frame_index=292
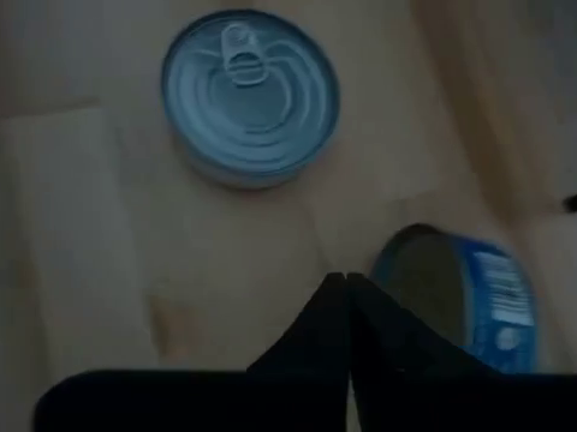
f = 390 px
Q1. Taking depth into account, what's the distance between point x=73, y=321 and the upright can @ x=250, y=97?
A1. About 133 millimeters.

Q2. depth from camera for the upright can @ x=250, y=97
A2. About 187 millimeters.

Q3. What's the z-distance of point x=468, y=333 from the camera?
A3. About 140 millimeters.

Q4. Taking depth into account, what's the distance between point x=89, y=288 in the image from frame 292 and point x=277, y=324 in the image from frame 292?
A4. About 92 millimeters.

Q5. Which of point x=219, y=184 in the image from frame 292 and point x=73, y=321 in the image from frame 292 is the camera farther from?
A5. Point x=219, y=184 in the image from frame 292.

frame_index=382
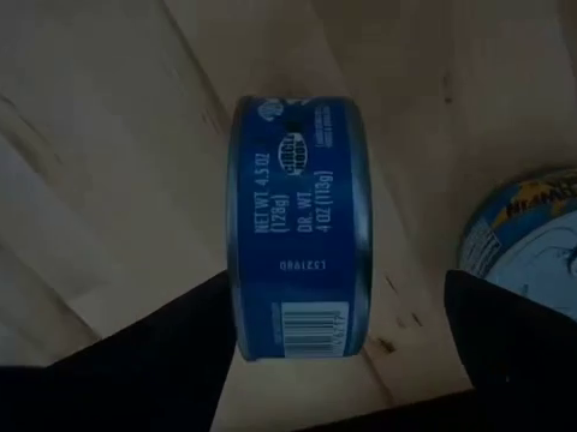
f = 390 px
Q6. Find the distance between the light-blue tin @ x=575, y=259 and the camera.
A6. About 149 millimeters.

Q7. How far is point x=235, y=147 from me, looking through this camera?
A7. About 93 millimeters.

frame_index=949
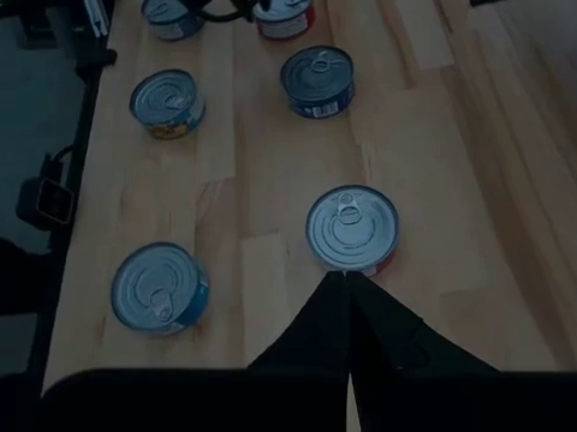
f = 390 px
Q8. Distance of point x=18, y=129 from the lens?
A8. About 1804 millimeters.

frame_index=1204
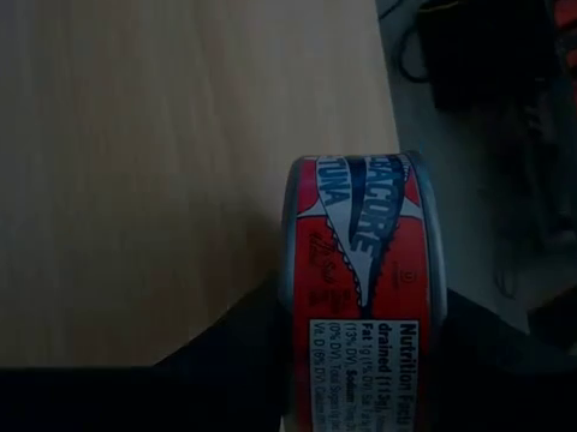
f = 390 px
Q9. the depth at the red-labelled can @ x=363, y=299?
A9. About 74 millimeters.

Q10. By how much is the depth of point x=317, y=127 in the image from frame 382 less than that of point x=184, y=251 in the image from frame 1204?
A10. 38 millimeters.

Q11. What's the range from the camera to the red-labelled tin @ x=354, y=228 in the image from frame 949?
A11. About 352 millimeters.

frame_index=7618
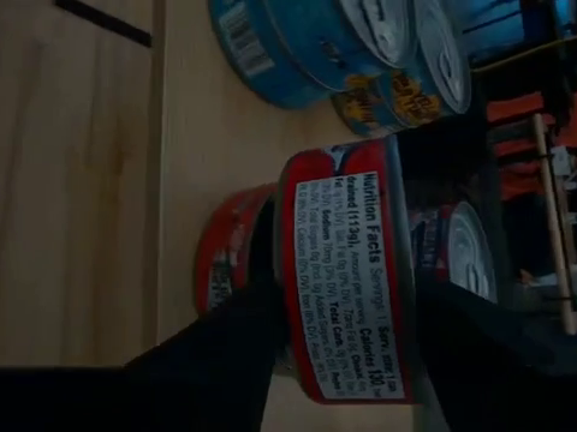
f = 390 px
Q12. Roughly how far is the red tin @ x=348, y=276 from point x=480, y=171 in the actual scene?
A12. About 3412 millimeters.

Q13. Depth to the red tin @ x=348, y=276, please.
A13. About 87 millimeters.

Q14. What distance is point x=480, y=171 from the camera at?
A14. About 3105 millimeters.

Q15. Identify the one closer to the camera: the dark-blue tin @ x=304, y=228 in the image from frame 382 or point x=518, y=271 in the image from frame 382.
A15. The dark-blue tin @ x=304, y=228 in the image from frame 382.

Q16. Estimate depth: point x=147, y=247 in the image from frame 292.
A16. About 196 millimeters.

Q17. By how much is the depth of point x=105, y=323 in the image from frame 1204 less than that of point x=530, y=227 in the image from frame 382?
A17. 33 millimeters.

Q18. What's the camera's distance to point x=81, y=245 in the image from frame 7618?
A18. About 263 millimeters.

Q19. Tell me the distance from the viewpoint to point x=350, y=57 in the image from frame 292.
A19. About 244 millimeters.

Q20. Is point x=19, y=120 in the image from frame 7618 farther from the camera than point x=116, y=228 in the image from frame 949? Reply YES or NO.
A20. NO.

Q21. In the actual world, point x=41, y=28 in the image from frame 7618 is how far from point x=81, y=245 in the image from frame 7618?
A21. About 146 millimeters.

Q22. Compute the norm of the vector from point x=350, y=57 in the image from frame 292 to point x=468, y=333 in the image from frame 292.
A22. About 179 millimeters.

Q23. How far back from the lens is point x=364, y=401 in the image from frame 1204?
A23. About 77 millimeters.

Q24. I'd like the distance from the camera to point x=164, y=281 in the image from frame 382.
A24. About 208 millimeters.

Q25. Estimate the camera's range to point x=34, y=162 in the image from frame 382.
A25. About 176 millimeters.

